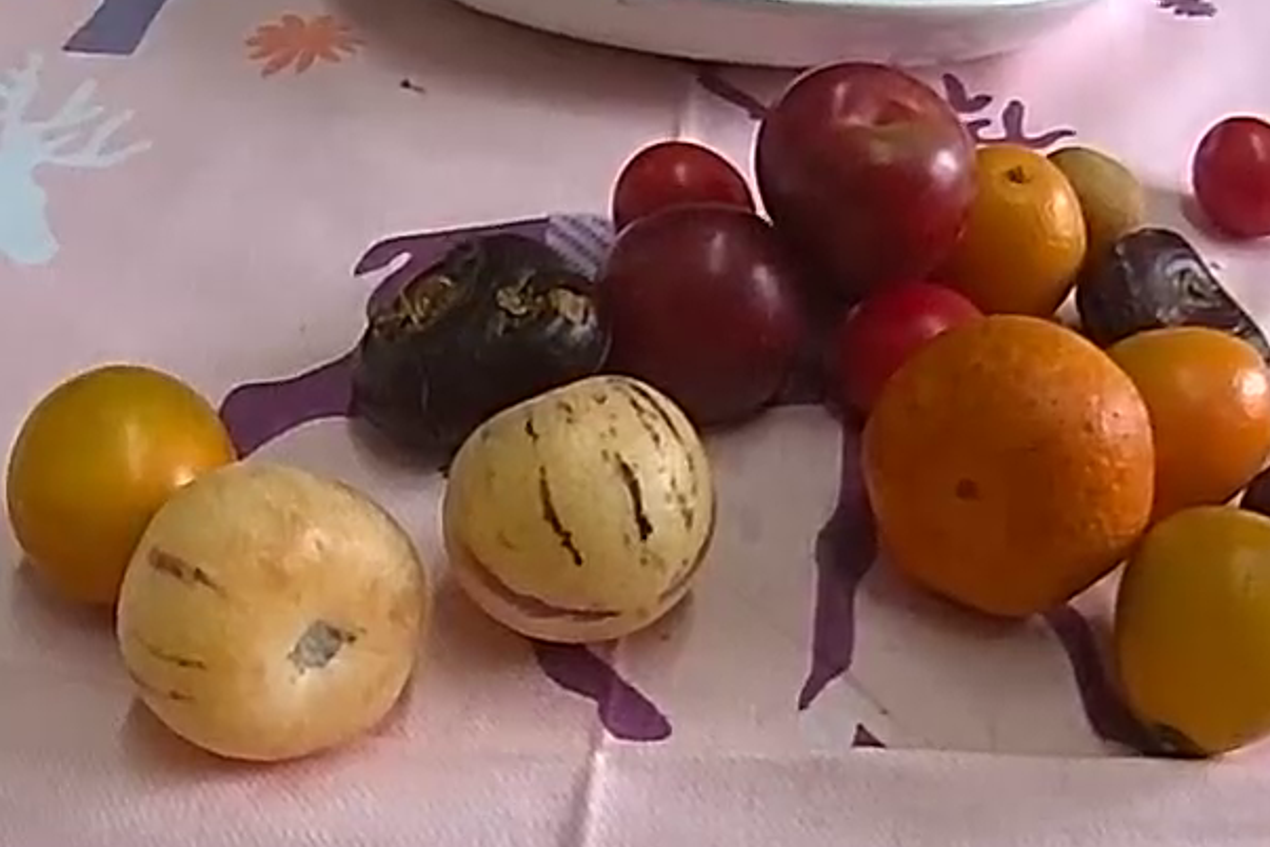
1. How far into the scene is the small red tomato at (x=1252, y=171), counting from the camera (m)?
Depth: 0.269 m.
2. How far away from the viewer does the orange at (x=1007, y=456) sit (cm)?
It's roughly 17.9 cm from the lens.
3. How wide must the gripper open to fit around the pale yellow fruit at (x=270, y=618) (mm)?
Best guess: 41 mm.
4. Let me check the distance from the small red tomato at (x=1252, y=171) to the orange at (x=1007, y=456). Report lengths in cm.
About 16.1 cm apart.
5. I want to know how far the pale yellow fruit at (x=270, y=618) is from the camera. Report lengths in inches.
Somewhere near 6.4 in.
